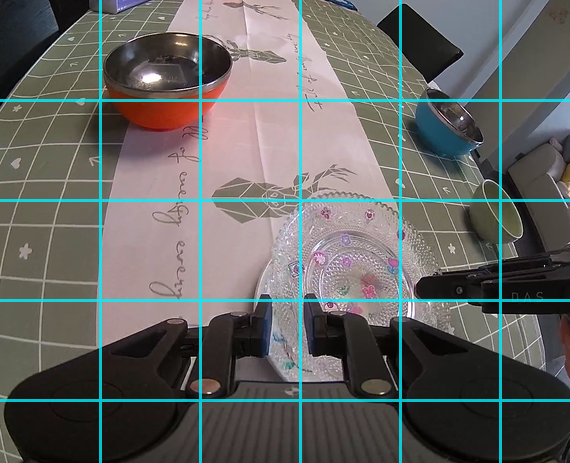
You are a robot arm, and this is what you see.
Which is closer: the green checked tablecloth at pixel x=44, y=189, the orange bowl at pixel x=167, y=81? green checked tablecloth
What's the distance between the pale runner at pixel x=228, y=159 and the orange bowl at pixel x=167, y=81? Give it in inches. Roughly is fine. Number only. 4
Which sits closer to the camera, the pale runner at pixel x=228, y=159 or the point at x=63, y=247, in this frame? point at x=63, y=247
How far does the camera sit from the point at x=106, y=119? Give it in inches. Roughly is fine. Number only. 10
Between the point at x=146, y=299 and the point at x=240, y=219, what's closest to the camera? point at x=146, y=299
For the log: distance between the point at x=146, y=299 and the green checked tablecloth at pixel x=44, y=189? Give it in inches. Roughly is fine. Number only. 6
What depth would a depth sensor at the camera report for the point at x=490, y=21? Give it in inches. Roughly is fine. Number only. 34
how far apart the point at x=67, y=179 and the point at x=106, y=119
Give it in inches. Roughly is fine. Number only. 3
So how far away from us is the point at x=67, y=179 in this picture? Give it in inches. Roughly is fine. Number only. 8
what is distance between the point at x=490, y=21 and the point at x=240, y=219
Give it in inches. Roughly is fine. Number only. 62
